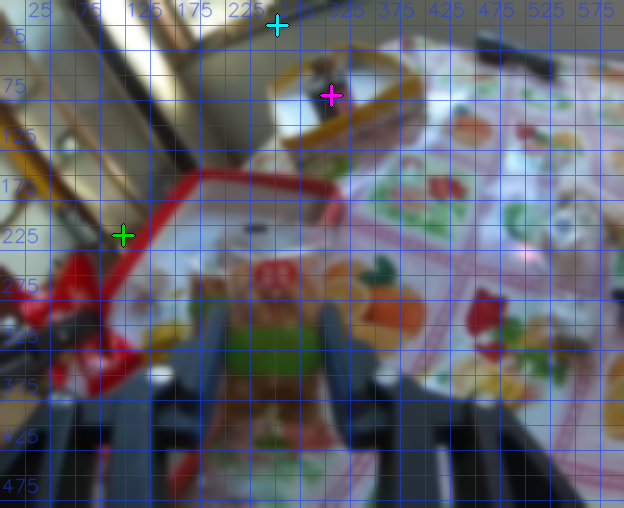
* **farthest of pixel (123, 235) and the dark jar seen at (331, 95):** pixel (123, 235)
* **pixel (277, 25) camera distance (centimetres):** 128.1
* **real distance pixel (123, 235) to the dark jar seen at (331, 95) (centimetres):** 202.6
